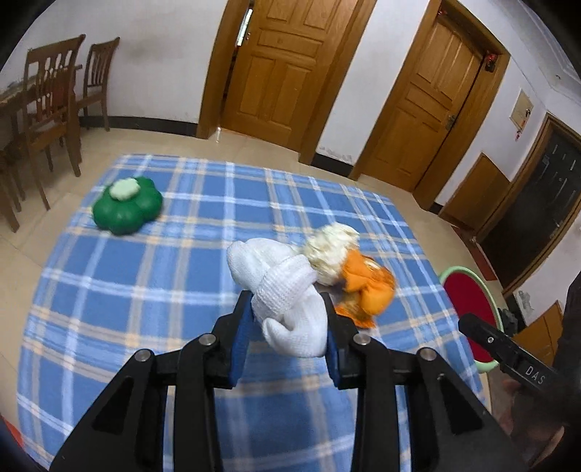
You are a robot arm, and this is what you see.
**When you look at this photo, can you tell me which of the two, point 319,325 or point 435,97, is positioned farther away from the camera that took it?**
point 435,97

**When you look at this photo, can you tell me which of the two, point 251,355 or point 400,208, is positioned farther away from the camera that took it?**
point 400,208

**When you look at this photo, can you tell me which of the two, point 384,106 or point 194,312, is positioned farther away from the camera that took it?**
point 384,106

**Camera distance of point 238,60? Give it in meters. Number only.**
1.41

